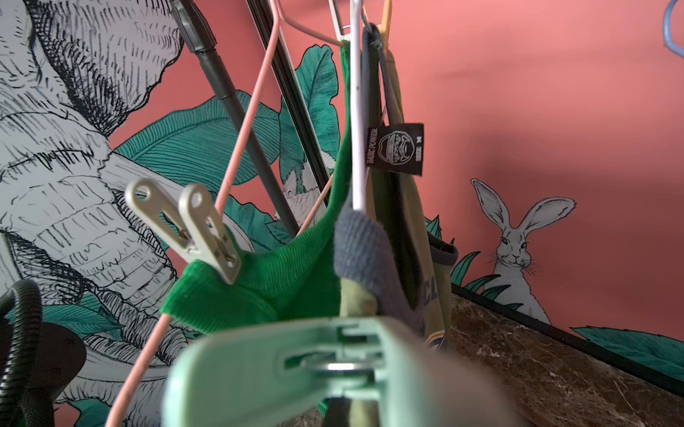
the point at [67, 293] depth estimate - 53 cm
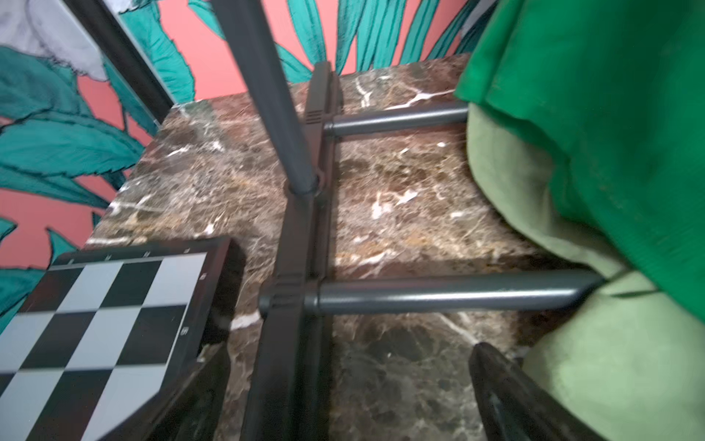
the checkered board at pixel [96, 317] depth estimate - 16 cm
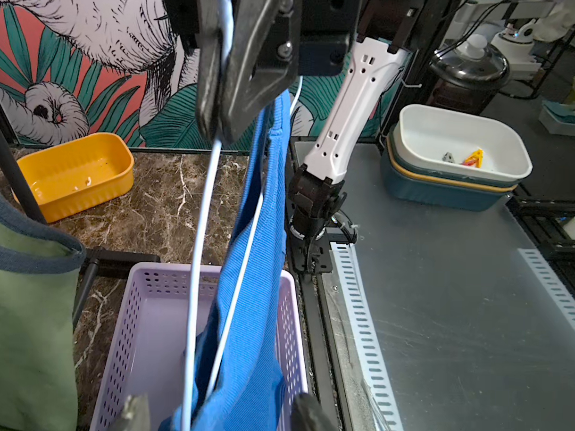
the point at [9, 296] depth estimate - 21 cm
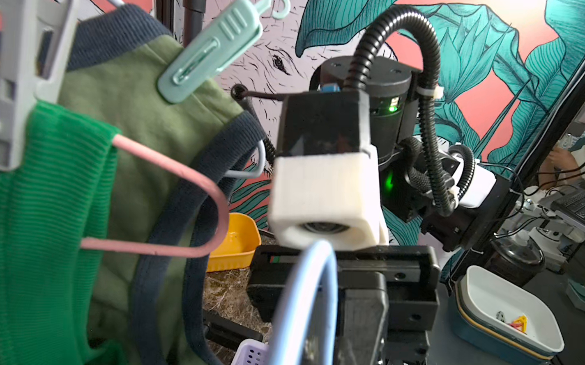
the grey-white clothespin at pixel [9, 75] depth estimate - 9 cm
